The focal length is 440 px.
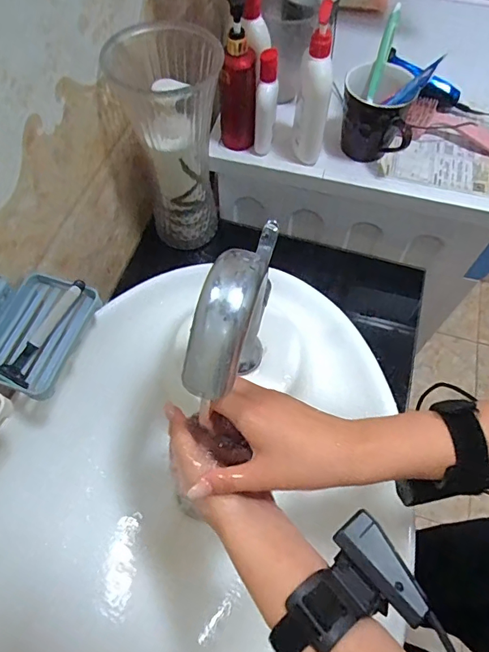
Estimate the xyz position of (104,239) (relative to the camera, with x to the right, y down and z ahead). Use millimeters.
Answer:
(-200, -125, 636)

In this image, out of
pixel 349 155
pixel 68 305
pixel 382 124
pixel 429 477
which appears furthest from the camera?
pixel 349 155

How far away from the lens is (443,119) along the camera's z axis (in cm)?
70.7

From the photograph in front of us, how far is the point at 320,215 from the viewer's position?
72.1 cm

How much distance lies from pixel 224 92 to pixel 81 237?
27.9cm

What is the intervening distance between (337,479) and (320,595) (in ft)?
0.229

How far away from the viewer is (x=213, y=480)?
0.325 m

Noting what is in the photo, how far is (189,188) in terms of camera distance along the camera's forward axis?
0.629m

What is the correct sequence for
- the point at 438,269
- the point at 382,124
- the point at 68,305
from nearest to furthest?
the point at 68,305, the point at 382,124, the point at 438,269

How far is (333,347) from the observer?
0.510m

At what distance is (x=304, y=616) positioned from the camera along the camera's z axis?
10.60 inches

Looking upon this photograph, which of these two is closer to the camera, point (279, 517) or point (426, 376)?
point (279, 517)

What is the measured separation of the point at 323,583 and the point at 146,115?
49.9 cm

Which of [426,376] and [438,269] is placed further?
[426,376]

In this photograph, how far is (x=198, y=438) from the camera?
1.168 ft

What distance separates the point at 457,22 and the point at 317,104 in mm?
596

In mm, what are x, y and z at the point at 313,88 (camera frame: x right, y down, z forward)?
(88, -305, 569)

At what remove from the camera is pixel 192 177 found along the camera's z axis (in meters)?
0.617

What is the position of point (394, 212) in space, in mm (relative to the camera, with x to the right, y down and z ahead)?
(228, -173, 674)

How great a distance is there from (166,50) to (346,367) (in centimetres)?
45.6

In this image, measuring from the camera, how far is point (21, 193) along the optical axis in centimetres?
45.5

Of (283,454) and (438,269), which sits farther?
(438,269)

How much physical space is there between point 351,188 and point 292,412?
44.3cm
